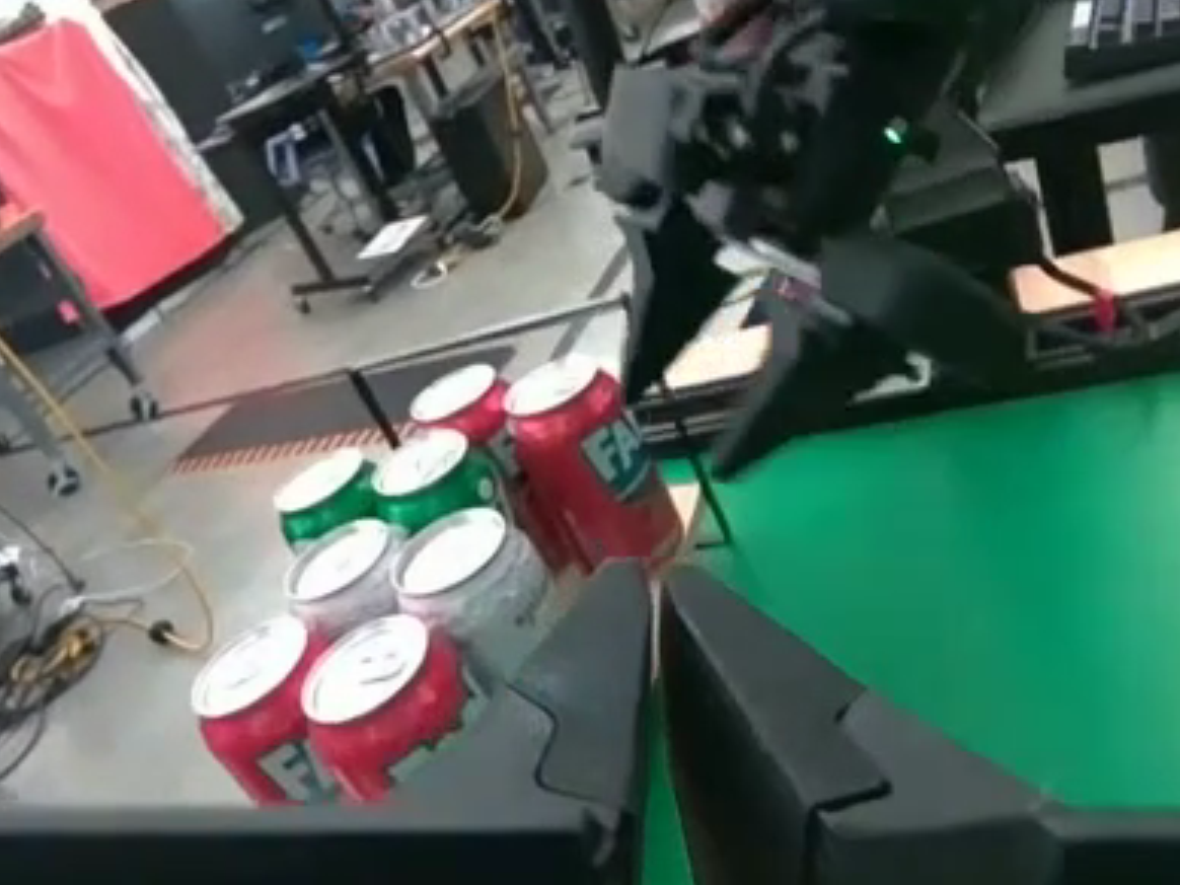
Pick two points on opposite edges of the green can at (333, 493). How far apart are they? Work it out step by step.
True size ≈ 5.2 cm
Opposite edges: (282, 518), (370, 476)
Size in the image = √((370 − 282)² + (518 − 476)²) = 98 px
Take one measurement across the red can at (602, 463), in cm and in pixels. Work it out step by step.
True size ≈ 5.9 cm
Opposite edges: (543, 490), (643, 446)
Size in the image = √((643 − 543)² + (490 − 446)²) = 109 px
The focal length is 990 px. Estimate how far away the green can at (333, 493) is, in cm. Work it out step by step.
Distance = focal length × true size ÷ size in the image = 990 × 5.2 ÷ 98 = 52.5 cm
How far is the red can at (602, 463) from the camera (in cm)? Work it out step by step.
Distance = focal length × true size ÷ size in the image = 990 × 5.9 ÷ 109 = 53.6 cm
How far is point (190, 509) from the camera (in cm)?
327.1
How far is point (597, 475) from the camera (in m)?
0.52
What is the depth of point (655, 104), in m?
0.32
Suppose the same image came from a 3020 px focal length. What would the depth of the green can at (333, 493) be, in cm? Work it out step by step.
Distance = focal length × true size ÷ size in the image = 3020 × 5.2 ÷ 98 = 160.2 cm
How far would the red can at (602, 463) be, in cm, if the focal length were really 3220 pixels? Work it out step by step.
Distance = focal length × true size ÷ size in the image = 3220 × 5.9 ÷ 109 = 174.3 cm
